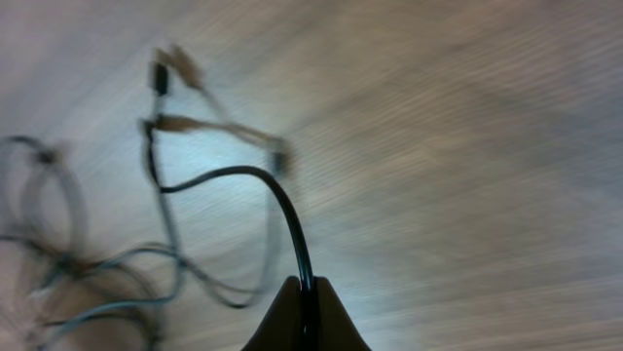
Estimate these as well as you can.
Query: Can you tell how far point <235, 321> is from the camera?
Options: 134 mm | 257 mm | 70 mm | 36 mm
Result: 257 mm
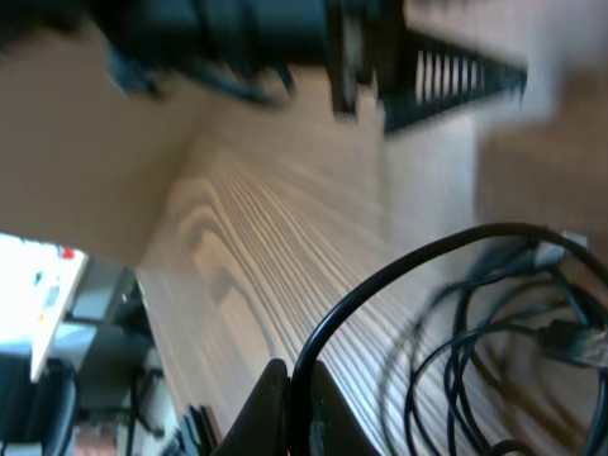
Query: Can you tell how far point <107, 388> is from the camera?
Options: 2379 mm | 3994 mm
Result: 2379 mm
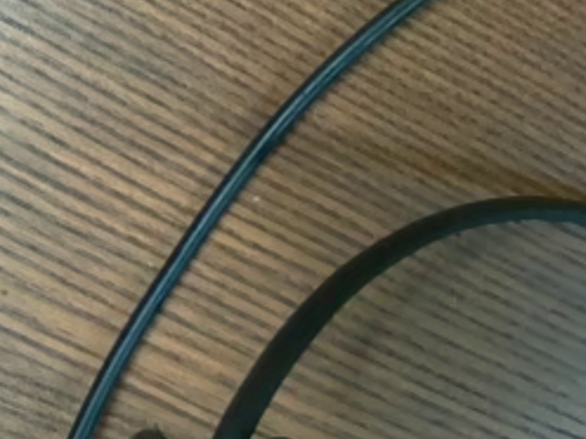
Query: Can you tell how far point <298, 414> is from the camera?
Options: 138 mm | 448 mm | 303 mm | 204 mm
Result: 138 mm
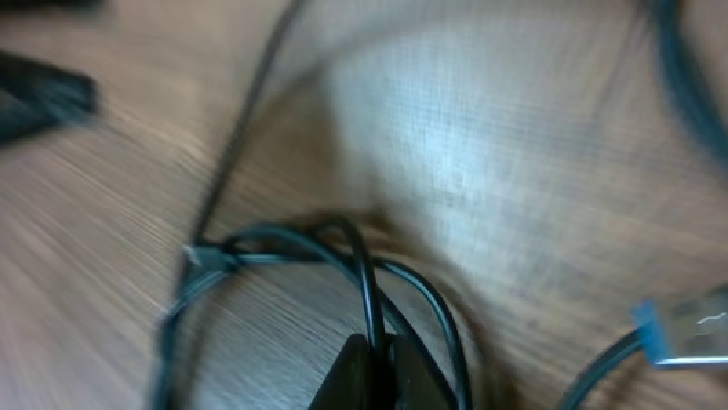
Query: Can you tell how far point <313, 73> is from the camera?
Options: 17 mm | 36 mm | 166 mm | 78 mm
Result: 166 mm
